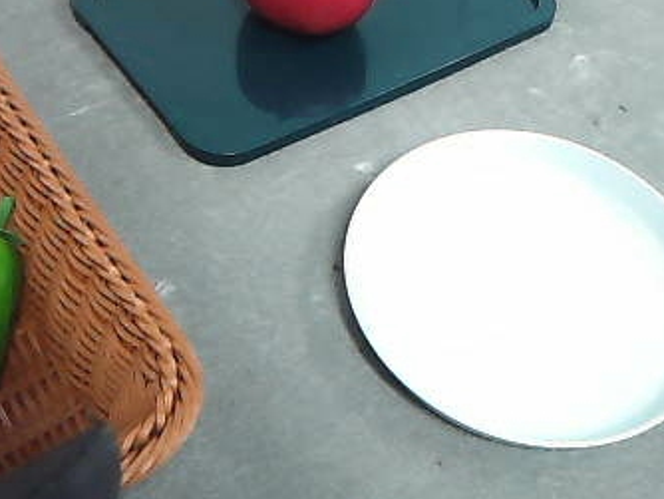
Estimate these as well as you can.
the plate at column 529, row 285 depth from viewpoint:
446mm
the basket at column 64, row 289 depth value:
385mm
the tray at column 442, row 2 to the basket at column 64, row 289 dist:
315mm
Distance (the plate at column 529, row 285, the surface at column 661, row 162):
134mm
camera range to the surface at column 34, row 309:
405mm
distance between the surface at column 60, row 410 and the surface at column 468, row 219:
213mm
